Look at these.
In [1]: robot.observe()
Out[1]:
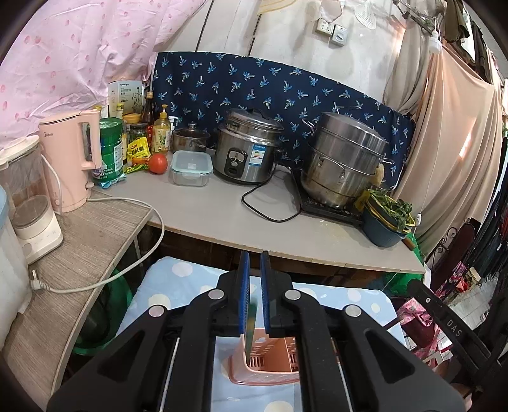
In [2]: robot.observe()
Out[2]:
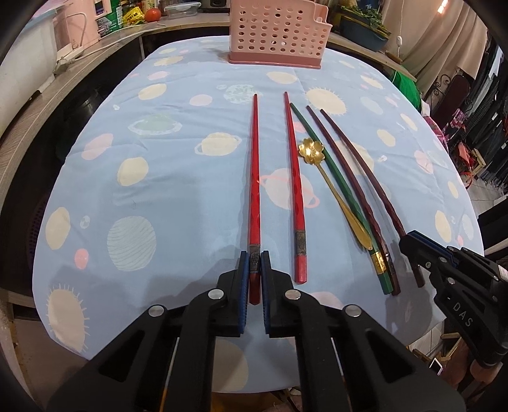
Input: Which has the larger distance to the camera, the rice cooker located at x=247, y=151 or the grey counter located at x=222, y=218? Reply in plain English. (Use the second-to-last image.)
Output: Between the rice cooker located at x=247, y=151 and the grey counter located at x=222, y=218, the one lying at greater depth is the rice cooker.
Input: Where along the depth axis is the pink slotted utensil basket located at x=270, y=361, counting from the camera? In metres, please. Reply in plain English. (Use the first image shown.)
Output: The estimated depth of the pink slotted utensil basket located at x=270, y=361 from the camera is 0.241 m.
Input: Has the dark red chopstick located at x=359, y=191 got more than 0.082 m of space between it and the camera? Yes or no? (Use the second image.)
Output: yes
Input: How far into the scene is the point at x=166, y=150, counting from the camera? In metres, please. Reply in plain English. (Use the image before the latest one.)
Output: The depth at the point at x=166, y=150 is 0.786 m.
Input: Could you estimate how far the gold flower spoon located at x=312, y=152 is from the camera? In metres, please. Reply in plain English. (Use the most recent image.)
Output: From the lens, the gold flower spoon located at x=312, y=152 is about 0.182 m away.
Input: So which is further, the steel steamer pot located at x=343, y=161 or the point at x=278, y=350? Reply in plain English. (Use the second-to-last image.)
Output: Seen from the camera, of the steel steamer pot located at x=343, y=161 and the point at x=278, y=350 the further one is the steel steamer pot located at x=343, y=161.
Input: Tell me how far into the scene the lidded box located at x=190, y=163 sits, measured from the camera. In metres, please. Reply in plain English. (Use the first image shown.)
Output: The distance from the camera to the lidded box located at x=190, y=163 is 0.650 m.
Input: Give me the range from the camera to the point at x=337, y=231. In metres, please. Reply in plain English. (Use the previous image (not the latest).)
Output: The camera's distance to the point at x=337, y=231 comes out to 0.659 m.
